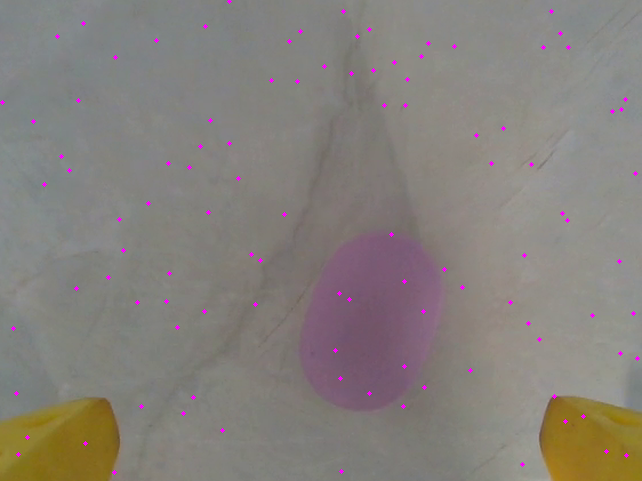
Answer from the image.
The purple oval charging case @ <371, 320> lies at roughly 14.1 cm from the camera.
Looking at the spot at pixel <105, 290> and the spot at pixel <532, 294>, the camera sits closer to the spot at pixel <532, 294>.
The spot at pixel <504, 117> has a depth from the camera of 15.8 cm.
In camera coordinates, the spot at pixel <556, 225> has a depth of 15.4 cm.
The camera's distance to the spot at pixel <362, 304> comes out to 14.2 cm.
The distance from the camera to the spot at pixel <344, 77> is 16.9 cm.
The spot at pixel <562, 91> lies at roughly 15.4 cm from the camera.
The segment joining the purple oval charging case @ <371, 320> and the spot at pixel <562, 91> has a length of 10.3 cm.
